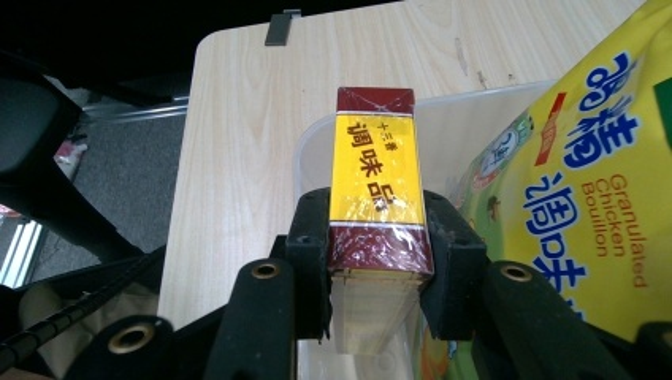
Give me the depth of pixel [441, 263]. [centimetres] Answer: 7.5
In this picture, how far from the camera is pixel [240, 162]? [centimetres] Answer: 28.3
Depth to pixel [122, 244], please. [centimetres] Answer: 50.0
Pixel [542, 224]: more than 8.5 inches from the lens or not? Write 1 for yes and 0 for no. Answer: 0
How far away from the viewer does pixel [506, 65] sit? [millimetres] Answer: 296
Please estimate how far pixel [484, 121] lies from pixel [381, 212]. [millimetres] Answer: 132
